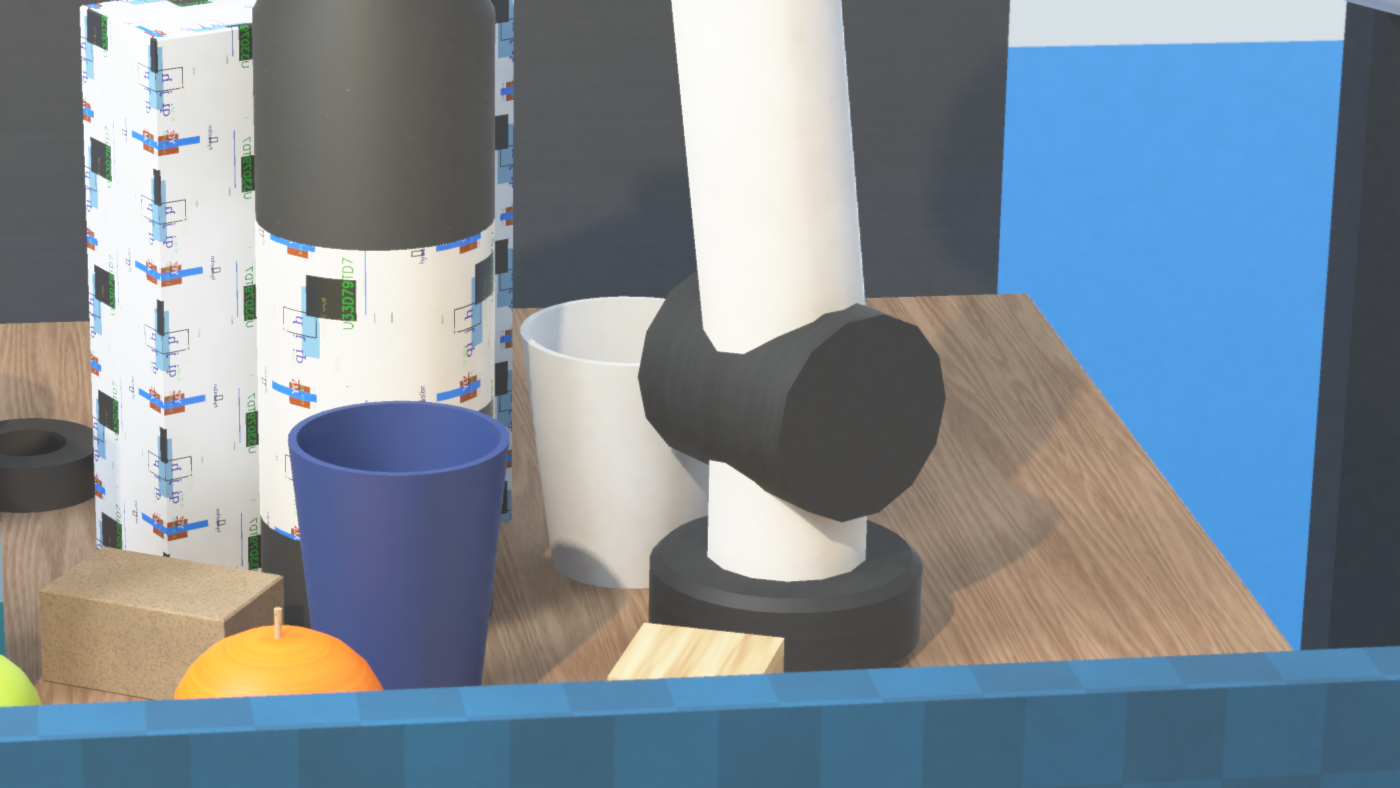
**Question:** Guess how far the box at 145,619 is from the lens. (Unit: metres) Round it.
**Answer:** 1.5

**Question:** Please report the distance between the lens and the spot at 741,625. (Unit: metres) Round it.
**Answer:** 1.5

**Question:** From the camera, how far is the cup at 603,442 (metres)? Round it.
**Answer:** 1.6

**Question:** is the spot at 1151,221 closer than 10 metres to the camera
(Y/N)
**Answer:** Y

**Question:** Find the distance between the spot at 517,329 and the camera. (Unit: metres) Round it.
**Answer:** 1.9

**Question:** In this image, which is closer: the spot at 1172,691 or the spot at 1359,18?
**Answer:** spot at 1172,691

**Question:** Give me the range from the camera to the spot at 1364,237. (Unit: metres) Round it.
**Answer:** 3.0

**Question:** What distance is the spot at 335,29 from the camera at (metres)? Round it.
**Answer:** 1.5

